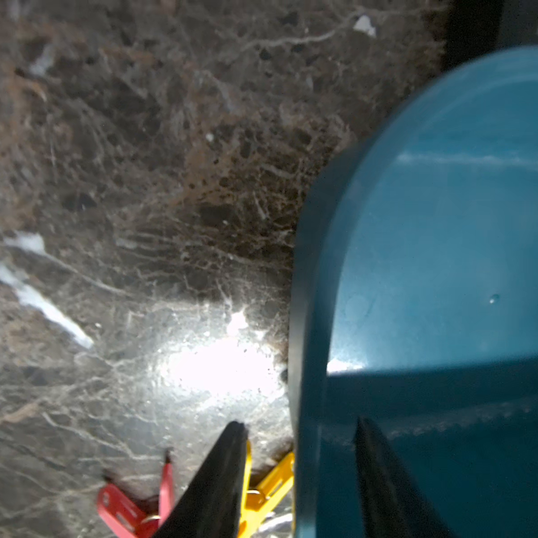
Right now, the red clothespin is 0.11 m from the gripper tips.
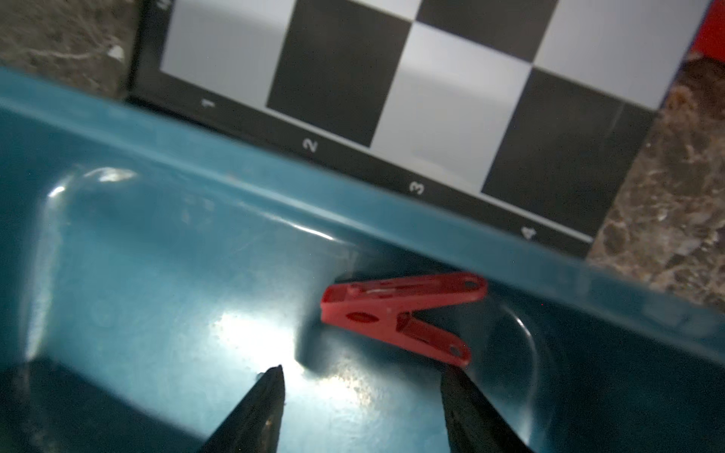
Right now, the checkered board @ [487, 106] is 0.09 m from the gripper tips.
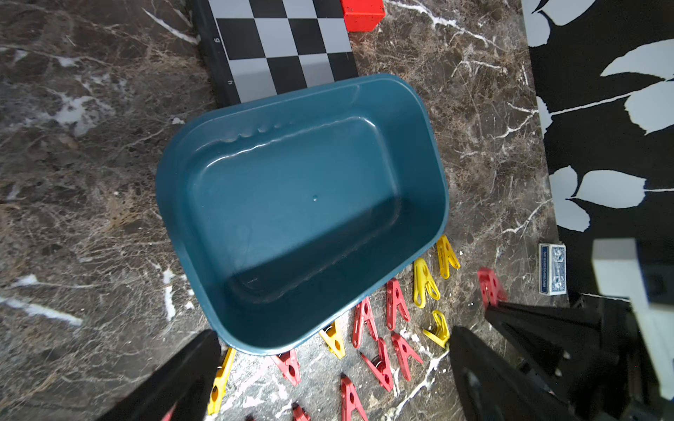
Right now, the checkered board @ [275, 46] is 0.22 m from the gripper tips.
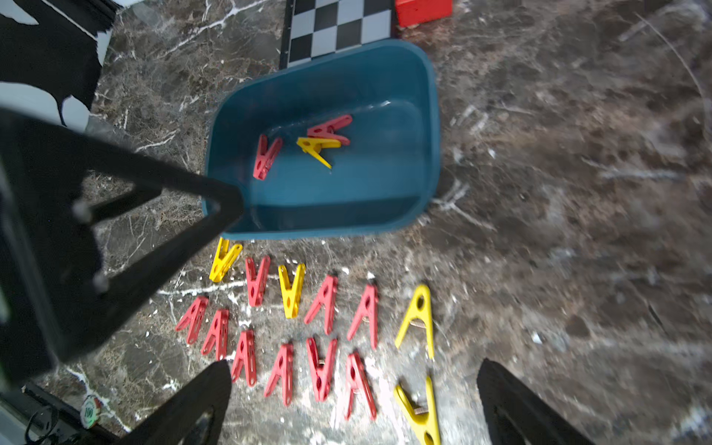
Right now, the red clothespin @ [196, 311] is 0.30 m from the gripper tips.
